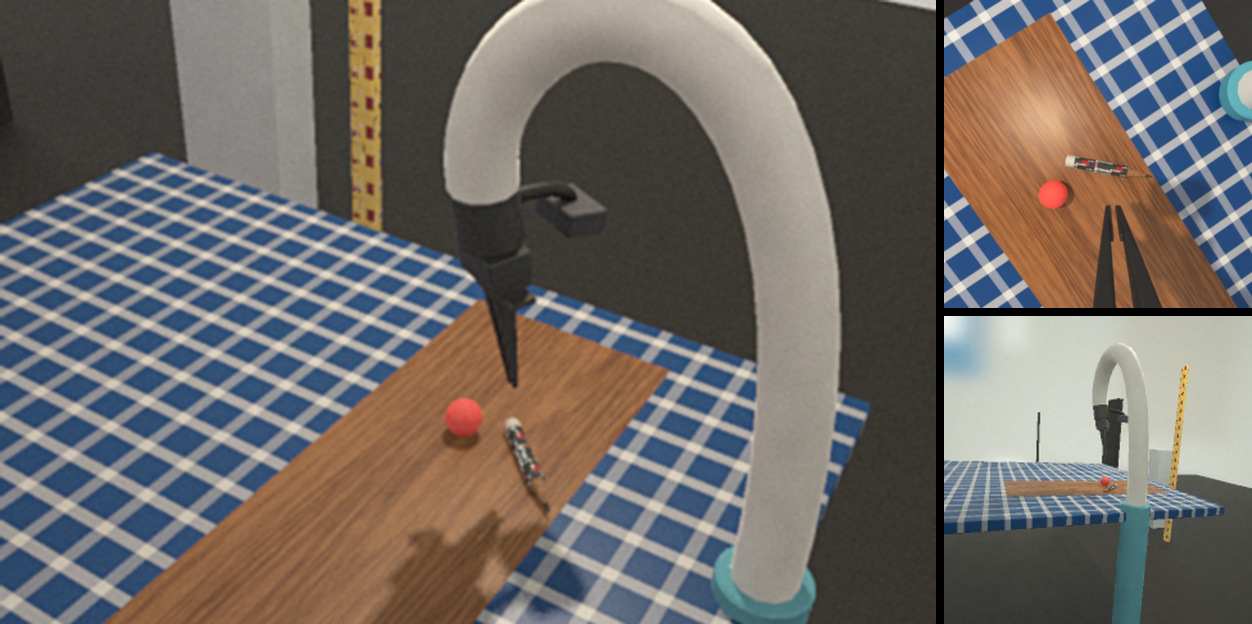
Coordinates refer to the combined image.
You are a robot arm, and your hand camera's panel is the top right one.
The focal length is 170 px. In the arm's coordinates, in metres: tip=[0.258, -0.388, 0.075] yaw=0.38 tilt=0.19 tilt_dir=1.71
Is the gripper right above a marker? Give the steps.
Marker: at (1103, 167)
Spot straight below the gripper: (1104, 182)
Offset right in the picture ≈ -0.004 m
Offset up in the picture ≈ 0.027 m
Picture right, in the arm's axes = (cos(yaw), sin(yaw)) = (cos(0.38), sin(0.38)) = (0.929, 0.371)
Picture up, in the arm's axes = (-sin(yaw), cos(yaw)) = (-0.371, 0.929)
Move = offset right × picture right + offset up × picture up = -0.004 × (0.929, 0.371) + 0.027 × (-0.371, 0.929) = (-0.014, 0.024) m
New position = tip + move = (0.258, -0.388) + (-0.014, 0.024) = (0.244, -0.364) m
Distance to move = √((-0.014)² + 0.024²) = 0.028 m
Lined up (within 0.02 m)? 0.028 ≥ 0.02, so no
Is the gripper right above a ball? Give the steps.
Ball: at (1053, 194)
Spot straight below the gripper: (1104, 182)
Offset right in the picture ≈ -0.073 m
Offset up in the picture ≈ -0.007 m
Picture right, in the arm's axes = (cos(yaw), sin(yaw)) = (cos(0.38), sin(0.38)) = (0.929, 0.371)
Picture up, in the arm's axes = (-sin(yaw), cos(yaw)) = (-0.371, 0.929)
Move = offset right × picture right + offset up × picture up = -0.073 × (0.929, 0.371) + (-0.007) × (-0.371, 0.929) = (-0.065, -0.034) m
New position = tip + move = (0.258, -0.388) + (-0.065, -0.034) = (0.193, -0.422) m
Distance to move = √((-0.065)² + (-0.034)²) = 0.073 m
Lined up (within 0.02 m)? 0.073 ≥ 0.02, so no
